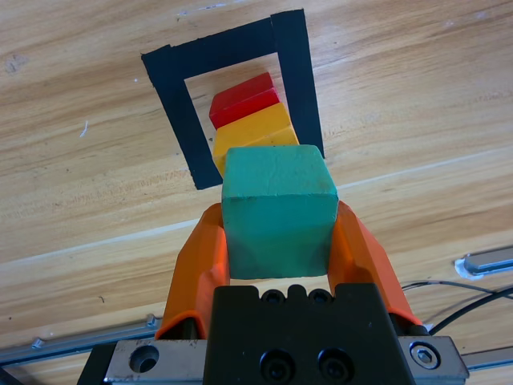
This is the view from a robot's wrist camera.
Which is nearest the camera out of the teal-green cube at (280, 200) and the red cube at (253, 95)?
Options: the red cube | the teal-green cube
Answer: the teal-green cube
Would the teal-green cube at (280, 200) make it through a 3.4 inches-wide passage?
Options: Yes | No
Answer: Yes
